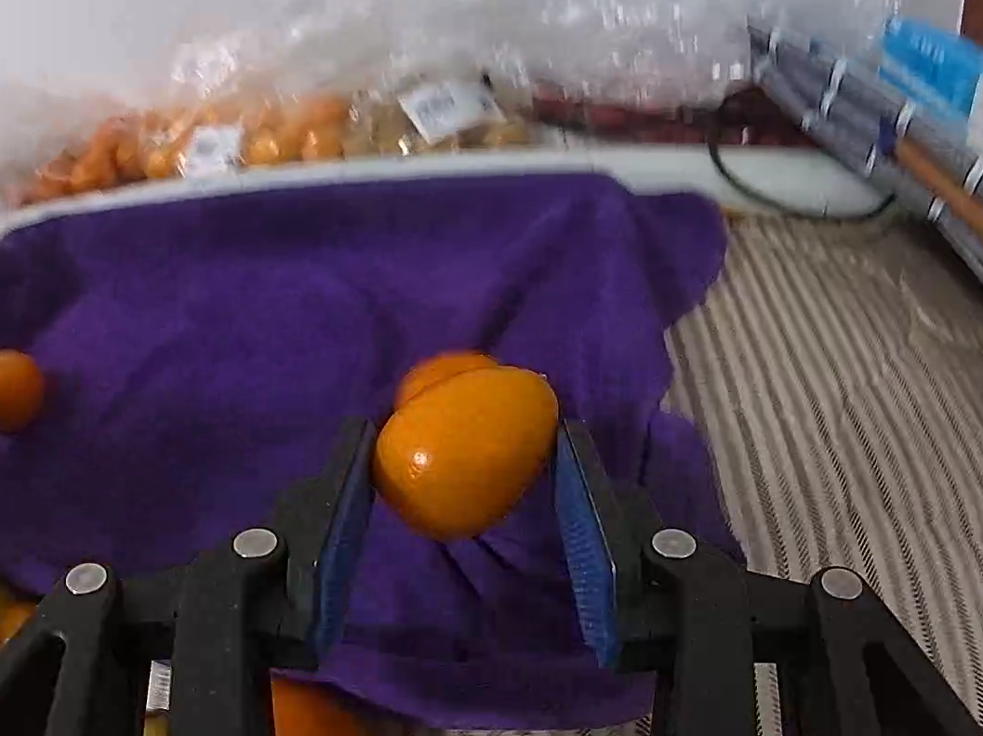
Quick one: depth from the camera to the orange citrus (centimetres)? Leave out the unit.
10.1
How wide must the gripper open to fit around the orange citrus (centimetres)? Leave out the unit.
2.8
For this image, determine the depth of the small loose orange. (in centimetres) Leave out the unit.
19.3
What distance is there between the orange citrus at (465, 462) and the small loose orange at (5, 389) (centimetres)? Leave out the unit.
22.6
